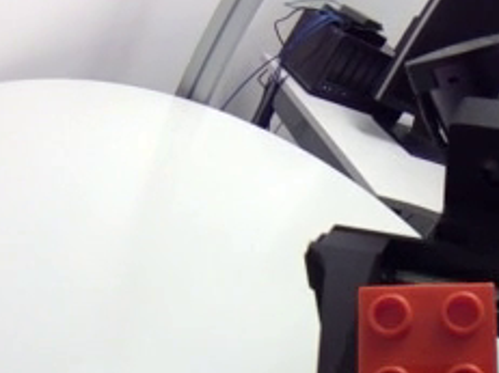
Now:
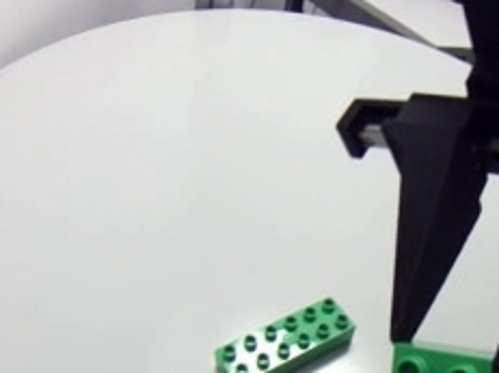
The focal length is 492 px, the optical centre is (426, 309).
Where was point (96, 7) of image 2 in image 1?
[90, 56]
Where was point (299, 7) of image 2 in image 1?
[266, 121]
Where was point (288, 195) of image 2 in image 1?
[206, 307]
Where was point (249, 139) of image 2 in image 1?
[185, 242]
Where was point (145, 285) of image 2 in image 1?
[62, 351]
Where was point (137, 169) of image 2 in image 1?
[81, 238]
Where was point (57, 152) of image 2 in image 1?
[16, 191]
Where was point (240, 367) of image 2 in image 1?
out of view
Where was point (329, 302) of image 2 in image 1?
out of view
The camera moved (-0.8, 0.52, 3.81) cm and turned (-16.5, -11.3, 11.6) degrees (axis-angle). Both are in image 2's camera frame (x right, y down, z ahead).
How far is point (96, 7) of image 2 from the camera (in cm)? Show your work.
Match in image 1: (90, 56)
Lens distortion: too large to triangulate
Depth by eye ≈ 62.4 cm
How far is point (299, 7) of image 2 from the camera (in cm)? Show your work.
Match in image 1: (266, 121)
Lens distortion: too large to triangulate
Depth by eye ≈ 117.9 cm
